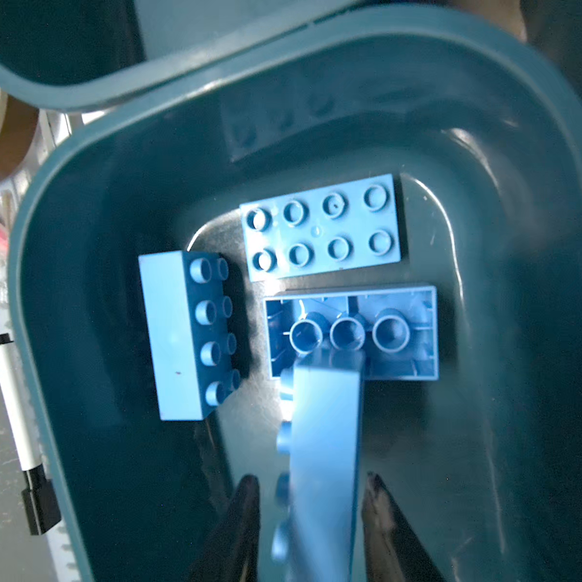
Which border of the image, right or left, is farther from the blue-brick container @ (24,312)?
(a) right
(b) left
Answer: (a)
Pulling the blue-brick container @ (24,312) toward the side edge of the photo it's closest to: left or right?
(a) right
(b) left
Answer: (b)
